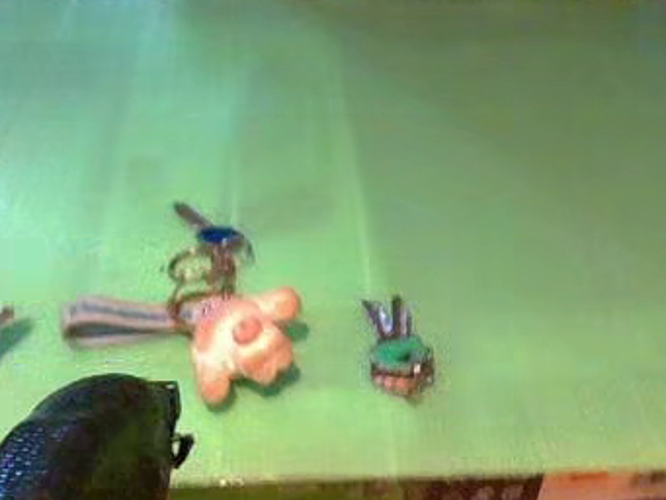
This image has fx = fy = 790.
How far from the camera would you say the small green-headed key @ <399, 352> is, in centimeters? The depth is 29.9 centimeters.
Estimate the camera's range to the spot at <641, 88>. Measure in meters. It's roughly 0.464 meters from the lens.
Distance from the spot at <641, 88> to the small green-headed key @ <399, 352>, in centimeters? 26.5 centimeters
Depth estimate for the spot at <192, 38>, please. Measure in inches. It's roughly 19.8 inches from the lens.
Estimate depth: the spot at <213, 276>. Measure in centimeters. Close to 33.5 centimeters.
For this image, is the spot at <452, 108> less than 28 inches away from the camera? yes
